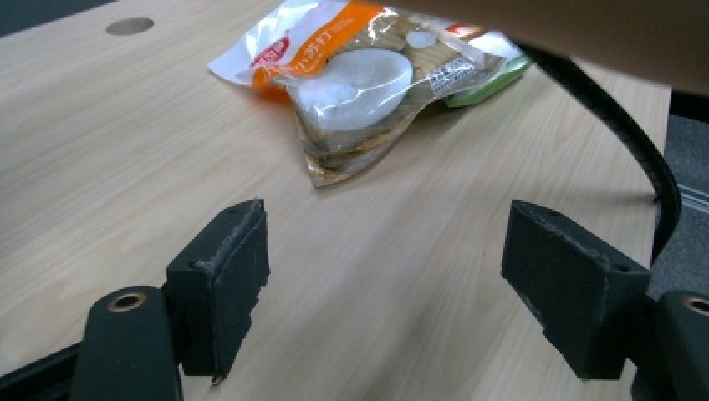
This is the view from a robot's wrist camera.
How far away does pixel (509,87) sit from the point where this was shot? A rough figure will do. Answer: About 32 centimeters from the camera.
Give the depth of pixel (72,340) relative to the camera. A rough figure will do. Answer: It's roughly 17 centimeters from the lens.
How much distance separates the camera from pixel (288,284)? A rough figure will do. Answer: 19 centimeters from the camera.
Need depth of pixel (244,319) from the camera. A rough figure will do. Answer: Looks like 8 centimeters.
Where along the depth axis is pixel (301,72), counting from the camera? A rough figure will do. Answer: 29 centimeters or so.
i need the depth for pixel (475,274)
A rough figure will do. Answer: 19 centimeters.
